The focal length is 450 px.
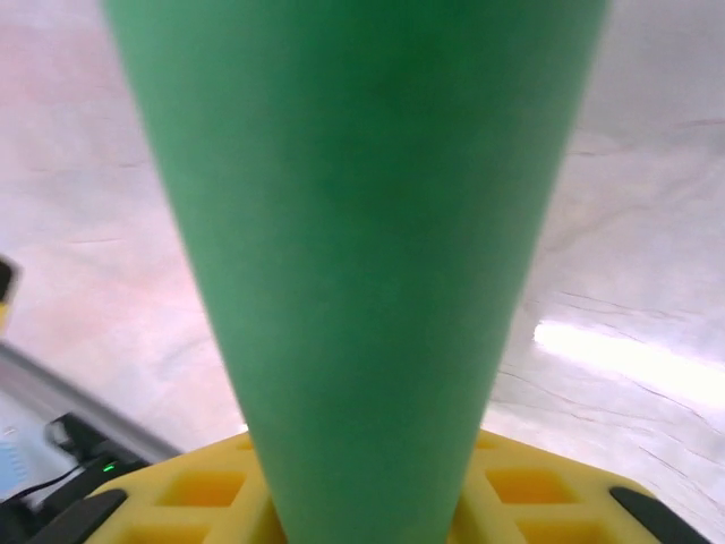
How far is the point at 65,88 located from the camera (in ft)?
0.858

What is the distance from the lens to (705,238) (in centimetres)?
12.9

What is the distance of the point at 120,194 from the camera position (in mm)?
271

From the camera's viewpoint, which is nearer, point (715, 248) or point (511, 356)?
point (715, 248)

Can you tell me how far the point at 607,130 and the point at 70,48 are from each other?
0.896 feet

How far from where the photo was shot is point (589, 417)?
0.169 metres

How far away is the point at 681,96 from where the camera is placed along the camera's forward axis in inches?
4.74

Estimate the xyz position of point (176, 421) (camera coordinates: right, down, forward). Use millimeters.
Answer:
(-141, 115, 345)

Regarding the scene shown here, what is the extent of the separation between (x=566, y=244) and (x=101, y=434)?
0.466 metres

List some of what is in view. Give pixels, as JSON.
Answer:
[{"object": "paper", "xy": [363, 249]}]

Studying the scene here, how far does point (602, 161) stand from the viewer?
136 mm

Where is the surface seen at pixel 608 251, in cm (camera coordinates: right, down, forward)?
(8.2, -0.7, 14.4)

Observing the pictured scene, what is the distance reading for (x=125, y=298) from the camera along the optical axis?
315 millimetres

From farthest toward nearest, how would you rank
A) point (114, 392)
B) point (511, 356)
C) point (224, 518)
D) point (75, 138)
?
point (114, 392), point (75, 138), point (511, 356), point (224, 518)

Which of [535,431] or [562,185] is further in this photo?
[535,431]

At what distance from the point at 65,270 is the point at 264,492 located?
0.361m

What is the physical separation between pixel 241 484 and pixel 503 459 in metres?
0.041

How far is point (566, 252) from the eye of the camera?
0.151 m
